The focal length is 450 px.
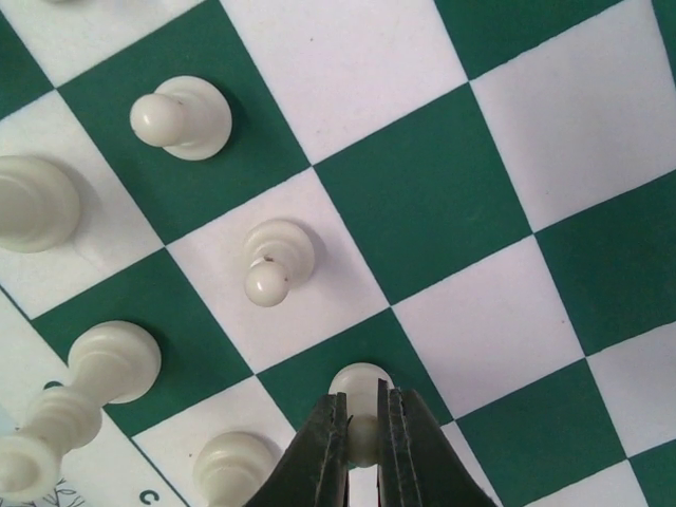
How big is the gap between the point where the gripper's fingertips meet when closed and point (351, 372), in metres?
0.016

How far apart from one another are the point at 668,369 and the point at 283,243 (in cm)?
10.3

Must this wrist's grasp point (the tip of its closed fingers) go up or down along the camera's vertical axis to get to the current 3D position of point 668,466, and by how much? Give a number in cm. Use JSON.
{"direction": "down", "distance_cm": 2.5}

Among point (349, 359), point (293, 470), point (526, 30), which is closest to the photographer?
point (293, 470)

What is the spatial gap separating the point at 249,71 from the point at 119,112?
0.090ft

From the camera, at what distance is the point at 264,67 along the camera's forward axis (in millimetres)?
91

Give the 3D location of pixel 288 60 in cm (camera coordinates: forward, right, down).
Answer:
(9.1, -1.0, -3.8)

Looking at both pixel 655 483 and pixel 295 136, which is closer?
pixel 295 136

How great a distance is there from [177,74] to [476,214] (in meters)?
0.069

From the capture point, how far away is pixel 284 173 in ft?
0.319

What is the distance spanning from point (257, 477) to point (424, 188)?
0.080 m

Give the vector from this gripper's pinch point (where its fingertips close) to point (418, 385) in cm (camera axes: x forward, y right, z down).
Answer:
(1.8, 1.3, -0.2)

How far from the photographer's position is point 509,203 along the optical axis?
0.327 feet

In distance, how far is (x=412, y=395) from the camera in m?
0.088

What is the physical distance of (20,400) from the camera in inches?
4.41

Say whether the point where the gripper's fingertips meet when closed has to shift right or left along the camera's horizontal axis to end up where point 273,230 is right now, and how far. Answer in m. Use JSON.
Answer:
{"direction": "left", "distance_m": 0.021}

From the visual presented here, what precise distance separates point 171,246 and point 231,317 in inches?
0.82

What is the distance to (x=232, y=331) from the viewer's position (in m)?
0.108

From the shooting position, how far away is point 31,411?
81 mm

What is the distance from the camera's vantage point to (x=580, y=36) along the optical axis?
0.090 m

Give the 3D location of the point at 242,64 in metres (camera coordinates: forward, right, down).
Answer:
(0.091, -0.019, -0.037)

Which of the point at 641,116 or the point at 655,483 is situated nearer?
the point at 641,116

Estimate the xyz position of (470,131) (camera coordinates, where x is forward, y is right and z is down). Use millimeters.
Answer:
(95, 28, -26)

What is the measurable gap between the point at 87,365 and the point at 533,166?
0.105m

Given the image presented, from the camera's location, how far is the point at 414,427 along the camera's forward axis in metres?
0.074

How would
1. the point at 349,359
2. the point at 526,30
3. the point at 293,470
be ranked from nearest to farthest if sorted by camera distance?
the point at 293,470
the point at 526,30
the point at 349,359

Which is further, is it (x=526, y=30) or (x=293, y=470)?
(x=526, y=30)
